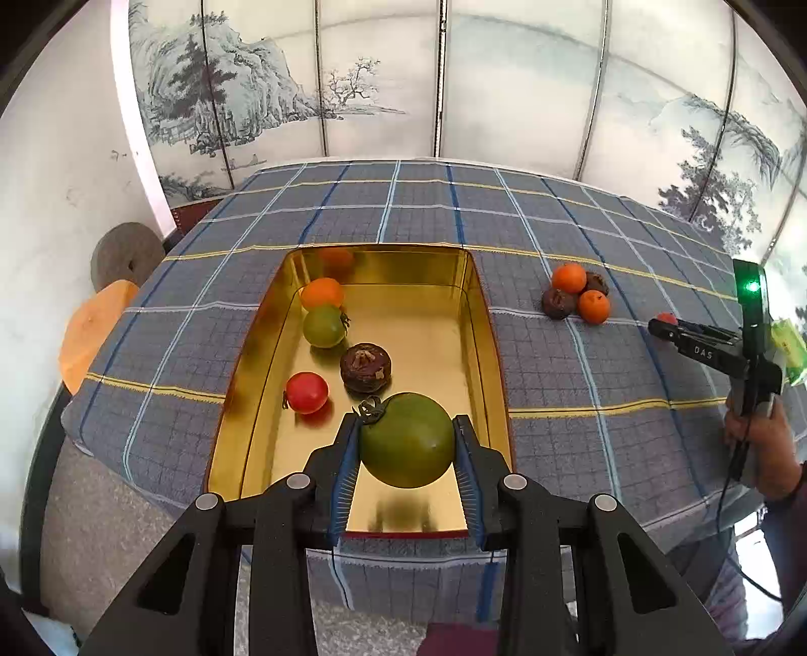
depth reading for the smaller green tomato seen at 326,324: 24.0 cm.
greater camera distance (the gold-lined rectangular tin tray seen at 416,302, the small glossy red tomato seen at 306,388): The gold-lined rectangular tin tray.
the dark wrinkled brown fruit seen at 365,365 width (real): 3.7 cm.
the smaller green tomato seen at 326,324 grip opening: 3.6 cm.
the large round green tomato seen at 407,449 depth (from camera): 9.8 cm.
